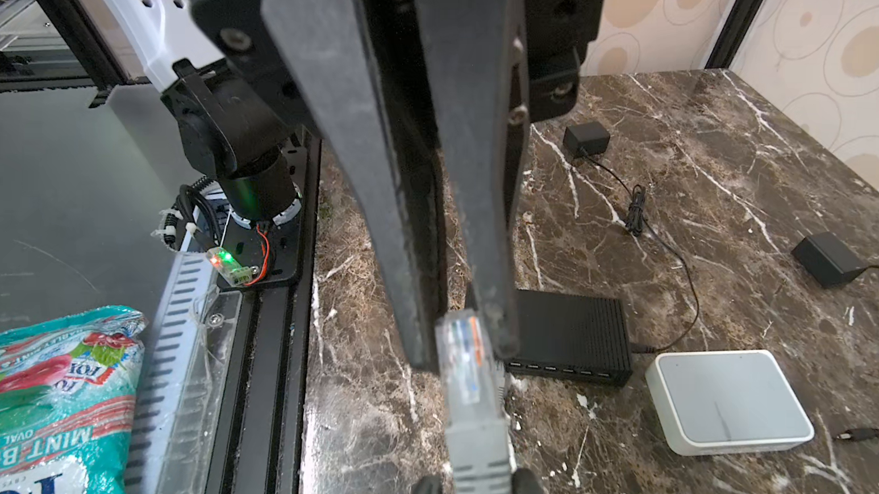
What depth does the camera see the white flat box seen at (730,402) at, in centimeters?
29.3
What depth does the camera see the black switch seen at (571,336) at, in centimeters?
31.7
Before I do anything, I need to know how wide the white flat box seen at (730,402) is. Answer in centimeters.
7.7
